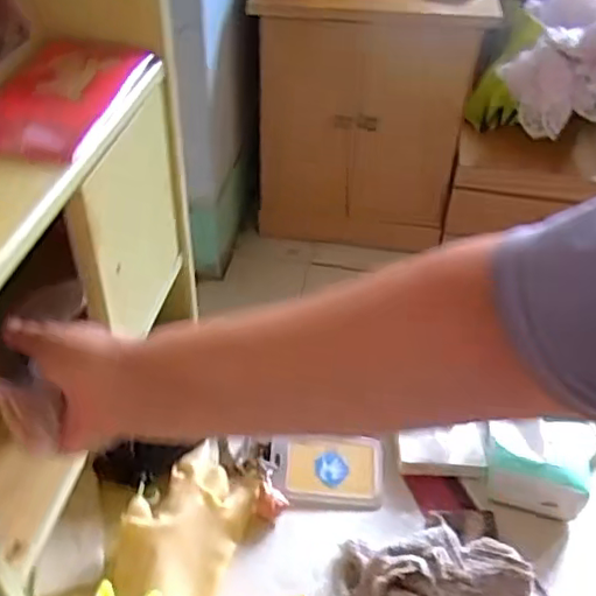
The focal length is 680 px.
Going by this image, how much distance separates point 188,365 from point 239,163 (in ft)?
5.74

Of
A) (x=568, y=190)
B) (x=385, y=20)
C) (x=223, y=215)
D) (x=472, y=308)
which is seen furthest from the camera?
(x=223, y=215)

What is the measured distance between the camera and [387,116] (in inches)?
76.20

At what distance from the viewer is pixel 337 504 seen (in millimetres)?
674

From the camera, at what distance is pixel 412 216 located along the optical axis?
2227 millimetres

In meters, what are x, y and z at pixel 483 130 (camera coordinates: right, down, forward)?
(0.555, -0.506, 2.030)

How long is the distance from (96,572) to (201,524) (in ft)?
0.34

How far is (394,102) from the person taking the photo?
1.89 m

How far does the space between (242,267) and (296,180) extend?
341 mm

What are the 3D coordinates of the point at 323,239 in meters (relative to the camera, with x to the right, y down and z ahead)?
(0.085, -0.199, 2.273)

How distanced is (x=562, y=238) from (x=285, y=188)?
1881 millimetres

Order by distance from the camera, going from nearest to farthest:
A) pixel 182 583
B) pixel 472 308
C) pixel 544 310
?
pixel 544 310
pixel 472 308
pixel 182 583

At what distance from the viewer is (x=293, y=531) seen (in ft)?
2.15

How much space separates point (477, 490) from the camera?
0.70 metres

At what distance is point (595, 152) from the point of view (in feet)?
5.92

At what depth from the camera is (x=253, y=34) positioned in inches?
71.19

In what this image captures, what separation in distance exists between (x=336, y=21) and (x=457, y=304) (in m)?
1.57

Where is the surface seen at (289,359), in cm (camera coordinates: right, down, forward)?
(-0.5, 3.2, 36.8)

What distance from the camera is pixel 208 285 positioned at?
2034 mm

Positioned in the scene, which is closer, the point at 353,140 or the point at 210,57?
the point at 210,57

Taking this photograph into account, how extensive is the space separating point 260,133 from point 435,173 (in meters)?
0.56

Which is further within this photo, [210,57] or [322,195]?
[322,195]

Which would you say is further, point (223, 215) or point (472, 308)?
point (223, 215)
